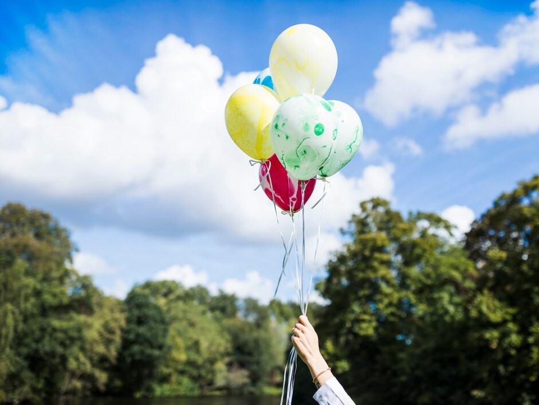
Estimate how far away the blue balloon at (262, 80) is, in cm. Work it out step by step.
Edges: (268, 67), (268, 88)
Actual size ≈ 19.2 cm
Apparent size = 88 − 67 = 21 px
Focal length ≈ 480 px
Distance = focal length × actual size ÷ apparent size = 480 × 19.2 ÷ 21 = 438.9 cm
